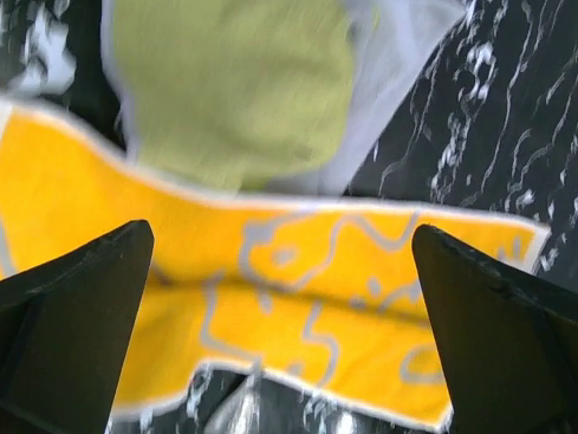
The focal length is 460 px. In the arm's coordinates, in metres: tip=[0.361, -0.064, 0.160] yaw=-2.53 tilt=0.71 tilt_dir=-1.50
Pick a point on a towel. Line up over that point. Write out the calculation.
Towel: at (274, 23)
Spot straight below the gripper: (197, 159)
Offset right in the image ≈ 0.047 m
Offset up in the image ≈ 0.071 m
Image right, in the arm's axes = (cos(yaw), sin(yaw)) = (cos(-2.53), sin(-2.53)) = (-0.819, -0.574)
Image up, in the arm's axes = (-sin(yaw), cos(yaw)) = (0.574, -0.819)
Move = offset right × image right + offset up × image up = 0.047 × (-0.819, -0.574) + 0.071 × (0.574, -0.819) = (0.002, -0.085) m
Target = tip + move = (0.361, -0.064) + (0.002, -0.085) = (0.363, -0.149) m
Distance to move = √(0.002² + (-0.085)²) = 0.085 m
Already lined up (within 0.02 m)? 0.085 ≥ 0.02, so no
